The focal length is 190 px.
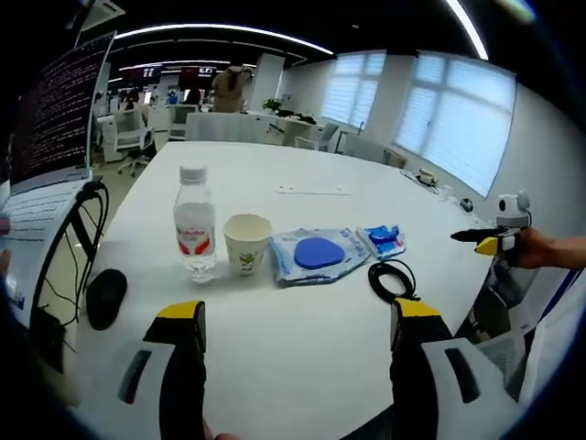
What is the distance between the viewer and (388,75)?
2.393m

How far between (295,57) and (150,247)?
6548mm

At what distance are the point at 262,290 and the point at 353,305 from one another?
0.152m

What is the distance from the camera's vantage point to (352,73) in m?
3.138

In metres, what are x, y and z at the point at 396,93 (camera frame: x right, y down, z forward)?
(1.597, -2.043, 2.356)

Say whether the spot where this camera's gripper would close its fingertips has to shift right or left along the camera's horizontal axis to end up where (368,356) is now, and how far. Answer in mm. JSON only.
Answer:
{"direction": "right", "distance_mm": 103}

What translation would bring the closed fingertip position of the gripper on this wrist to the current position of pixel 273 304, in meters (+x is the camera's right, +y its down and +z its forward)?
(-0.034, 0.075, 0.138)

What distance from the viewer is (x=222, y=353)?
18.1cm

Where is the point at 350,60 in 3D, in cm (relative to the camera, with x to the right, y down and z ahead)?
(113.5, -346.8, 309.3)

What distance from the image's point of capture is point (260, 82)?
15.437 feet

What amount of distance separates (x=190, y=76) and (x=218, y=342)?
11.528 ft

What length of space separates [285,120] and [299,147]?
0.631 m

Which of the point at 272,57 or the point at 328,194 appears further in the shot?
the point at 272,57

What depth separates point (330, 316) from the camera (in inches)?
10.44

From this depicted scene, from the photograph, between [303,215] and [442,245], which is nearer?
[303,215]

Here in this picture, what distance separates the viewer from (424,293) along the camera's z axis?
1.109 ft

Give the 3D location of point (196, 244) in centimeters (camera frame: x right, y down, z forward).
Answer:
(-12.5, 3.1, 21.2)

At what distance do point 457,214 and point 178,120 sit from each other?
3102 mm

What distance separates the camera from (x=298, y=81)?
192.12 inches

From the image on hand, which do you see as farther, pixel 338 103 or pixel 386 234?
pixel 338 103

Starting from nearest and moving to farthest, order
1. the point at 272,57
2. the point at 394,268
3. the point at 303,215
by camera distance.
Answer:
1. the point at 394,268
2. the point at 303,215
3. the point at 272,57

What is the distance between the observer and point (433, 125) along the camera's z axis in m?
1.973

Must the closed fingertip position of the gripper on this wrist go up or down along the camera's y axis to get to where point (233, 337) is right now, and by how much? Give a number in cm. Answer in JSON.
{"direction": "down", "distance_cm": 10.1}

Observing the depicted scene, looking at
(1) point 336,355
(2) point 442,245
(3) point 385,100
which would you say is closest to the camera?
(1) point 336,355

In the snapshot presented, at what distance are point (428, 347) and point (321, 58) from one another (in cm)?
572.2

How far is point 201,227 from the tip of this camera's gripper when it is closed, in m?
0.144

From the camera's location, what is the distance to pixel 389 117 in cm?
259.4
